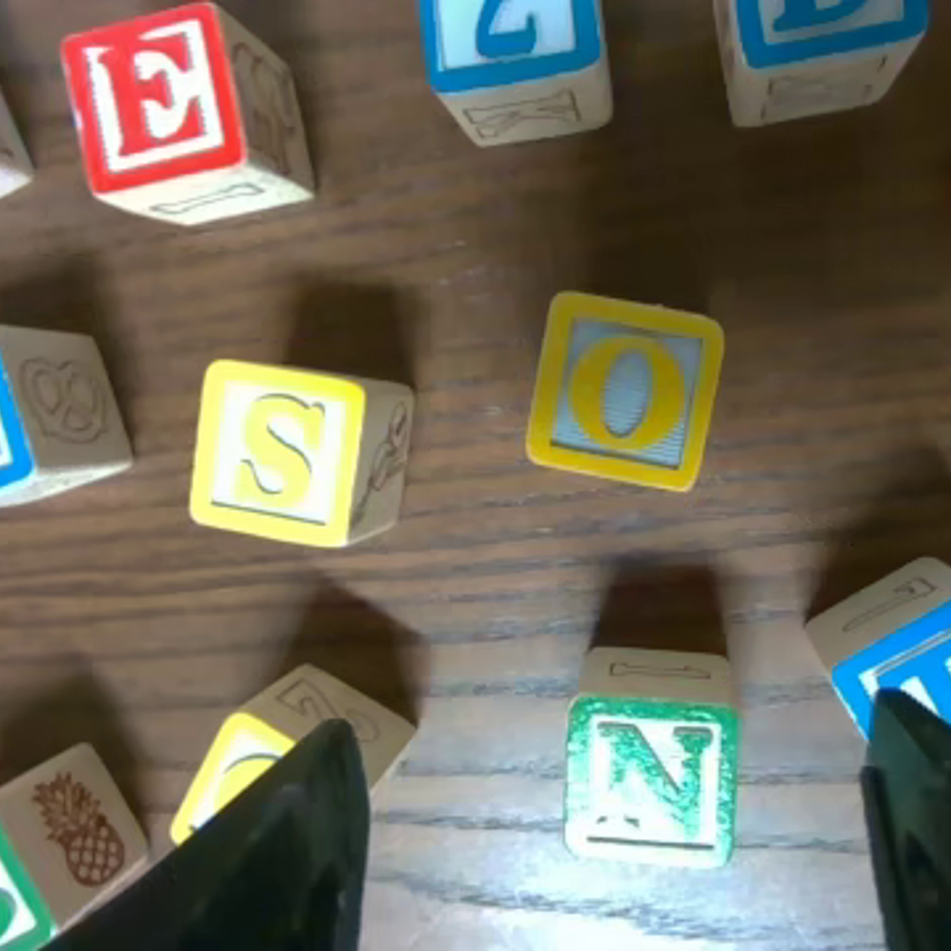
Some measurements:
When passing the yellow-lettered cube @ (632,355) over to the blue-faced block @ (920,635), does the object travel leftward in the photo?
=> no
Would pushing the blue-faced block @ (920,635) to the right, as seen from the camera, move it toward the yellow-lettered cube @ (632,355)?
=> no
